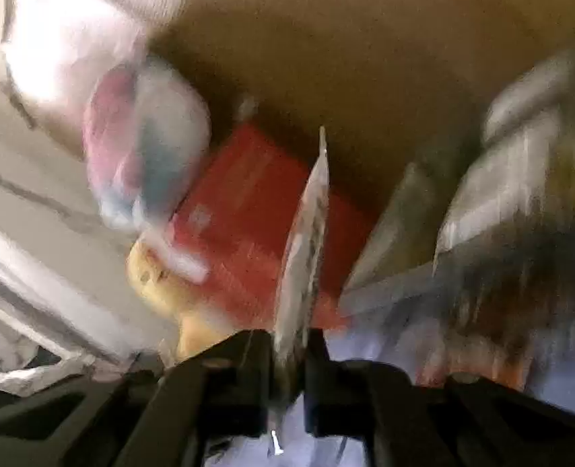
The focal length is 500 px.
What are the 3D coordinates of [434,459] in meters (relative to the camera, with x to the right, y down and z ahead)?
(0.020, 0.031, 0.062)

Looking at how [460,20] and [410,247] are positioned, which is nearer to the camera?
[410,247]

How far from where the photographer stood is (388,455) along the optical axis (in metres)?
0.063

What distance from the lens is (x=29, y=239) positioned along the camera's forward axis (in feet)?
2.666

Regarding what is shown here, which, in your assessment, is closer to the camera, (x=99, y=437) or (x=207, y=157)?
(x=99, y=437)

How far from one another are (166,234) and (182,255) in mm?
25

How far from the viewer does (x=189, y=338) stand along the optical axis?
2.199 ft

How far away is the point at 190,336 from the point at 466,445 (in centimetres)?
63.2

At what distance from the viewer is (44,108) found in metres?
0.665

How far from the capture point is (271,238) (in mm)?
442

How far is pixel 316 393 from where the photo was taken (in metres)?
0.088

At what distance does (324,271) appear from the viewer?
45.5 cm

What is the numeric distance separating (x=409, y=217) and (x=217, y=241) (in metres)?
0.199

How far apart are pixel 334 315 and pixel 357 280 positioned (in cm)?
17.5

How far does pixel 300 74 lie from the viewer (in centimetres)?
43.1

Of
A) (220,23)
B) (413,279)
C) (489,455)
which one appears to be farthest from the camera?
(220,23)

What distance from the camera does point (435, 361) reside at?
27.0 centimetres

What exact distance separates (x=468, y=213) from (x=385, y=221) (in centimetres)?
8.7

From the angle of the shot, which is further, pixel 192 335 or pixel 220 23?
pixel 192 335

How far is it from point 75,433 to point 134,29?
1.593 ft

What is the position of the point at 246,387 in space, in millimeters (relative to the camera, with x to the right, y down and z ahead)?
(-8, 29, 91)

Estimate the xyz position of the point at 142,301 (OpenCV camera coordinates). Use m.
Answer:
(-0.258, 0.121, 0.863)

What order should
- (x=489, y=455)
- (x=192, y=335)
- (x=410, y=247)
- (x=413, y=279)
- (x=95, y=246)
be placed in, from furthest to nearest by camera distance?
(x=95, y=246) → (x=192, y=335) → (x=410, y=247) → (x=413, y=279) → (x=489, y=455)
